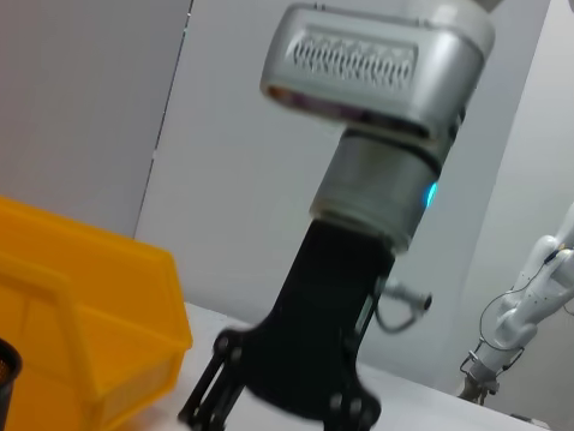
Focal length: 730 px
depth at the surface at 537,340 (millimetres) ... 2578
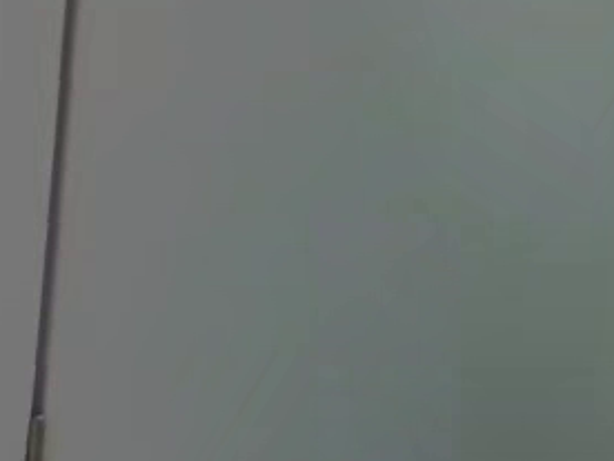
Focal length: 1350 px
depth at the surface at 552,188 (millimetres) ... 489
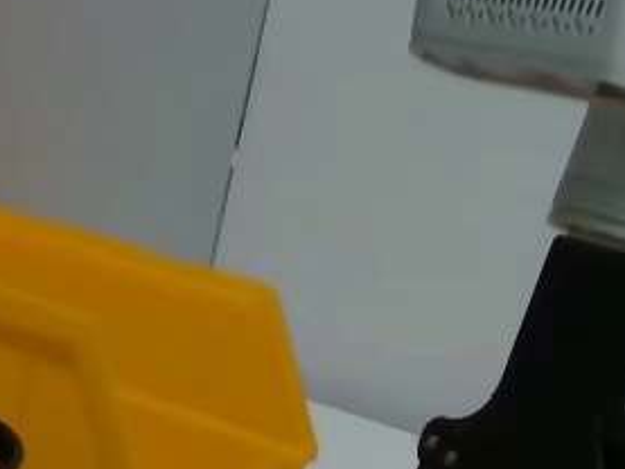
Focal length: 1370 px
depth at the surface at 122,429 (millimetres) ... 454
